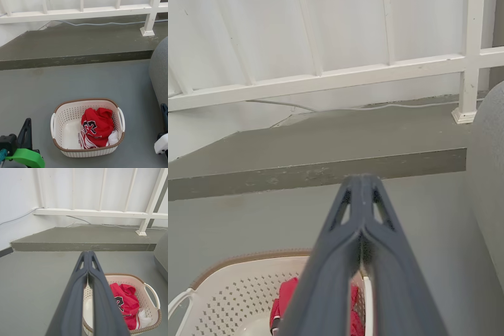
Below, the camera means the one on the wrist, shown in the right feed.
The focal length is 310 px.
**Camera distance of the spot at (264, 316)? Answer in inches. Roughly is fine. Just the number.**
23

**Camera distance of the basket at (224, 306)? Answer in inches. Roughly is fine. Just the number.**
21

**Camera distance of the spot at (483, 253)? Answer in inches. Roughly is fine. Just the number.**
23

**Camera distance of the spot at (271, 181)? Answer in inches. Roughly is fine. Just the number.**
35

